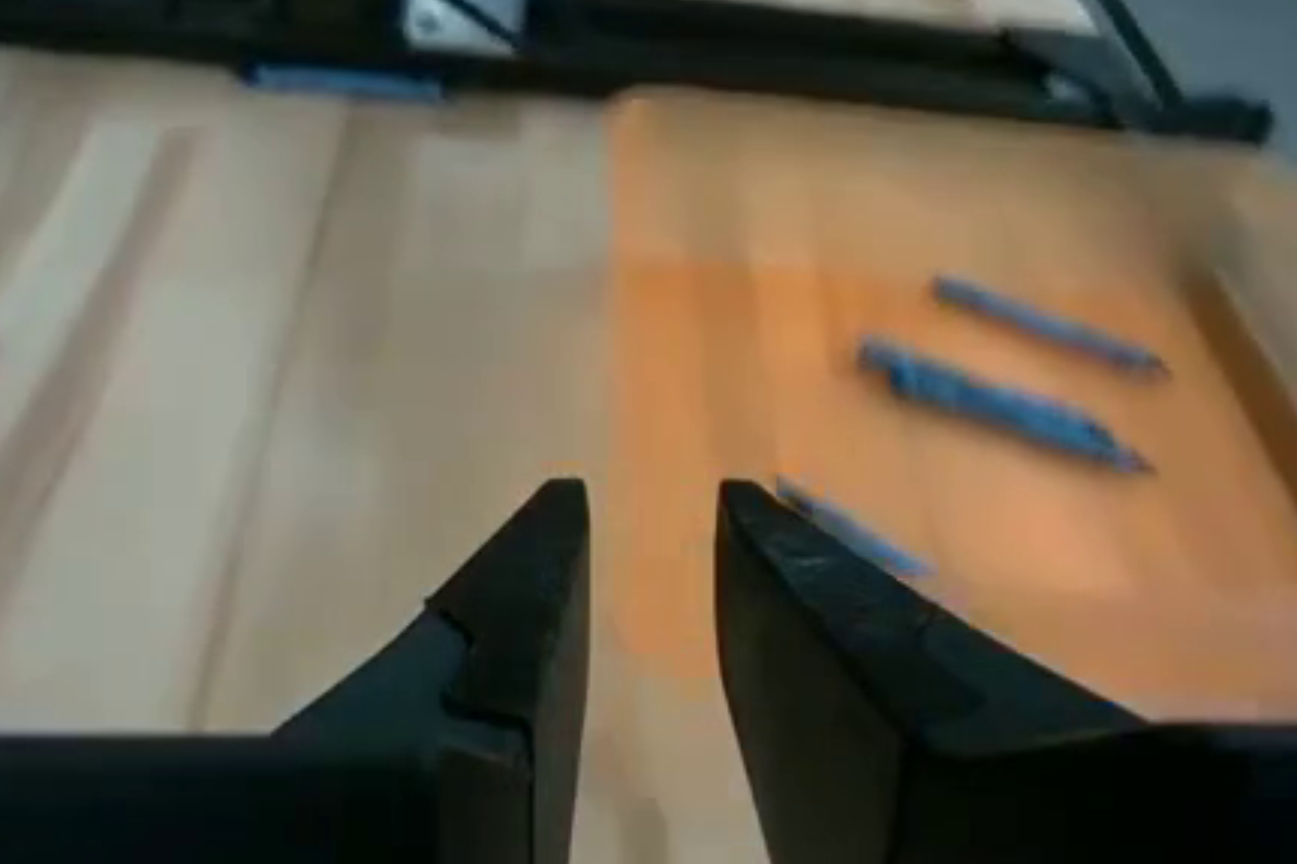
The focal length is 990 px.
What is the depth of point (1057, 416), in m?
0.333
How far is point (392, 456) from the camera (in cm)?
30.6
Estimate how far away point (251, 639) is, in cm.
26.2
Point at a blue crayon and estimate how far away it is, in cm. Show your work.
Pixel: (928, 380)
Edge pixels: (859, 357), (1138, 454)
Size in the image = √((1138 − 859)² + (454 − 357)²) = 295 px
Real size ≈ 9.8 cm
Distance from the camera = focal length × real size / size in the image = 990 × 9.8 / 295 = 32.9 cm
